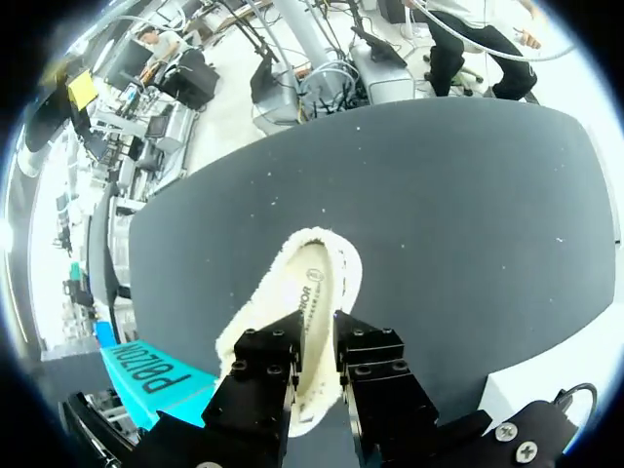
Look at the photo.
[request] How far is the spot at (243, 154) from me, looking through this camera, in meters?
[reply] Close to 0.272 m.
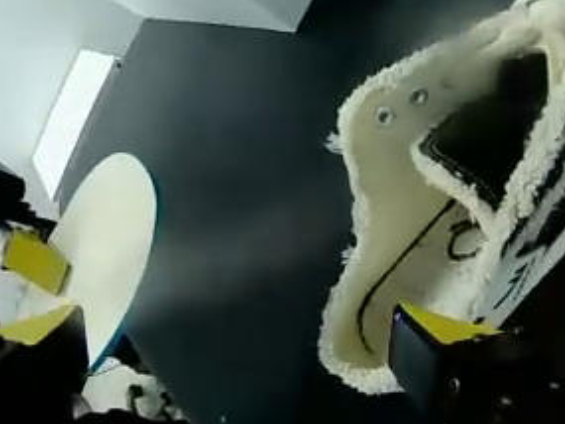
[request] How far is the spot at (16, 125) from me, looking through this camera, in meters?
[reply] Close to 1.215 m.
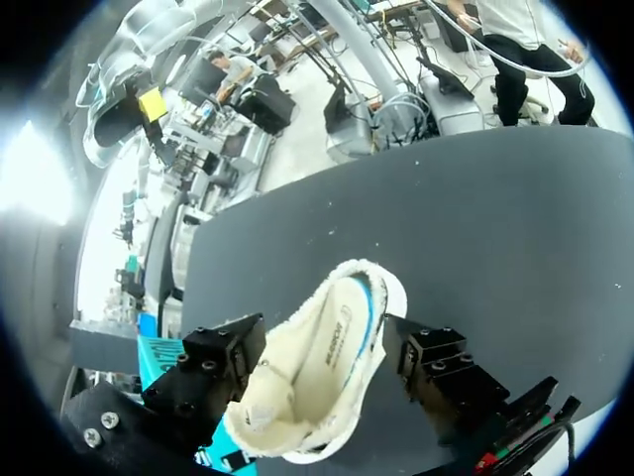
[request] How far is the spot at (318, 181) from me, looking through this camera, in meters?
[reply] Close to 0.306 m.
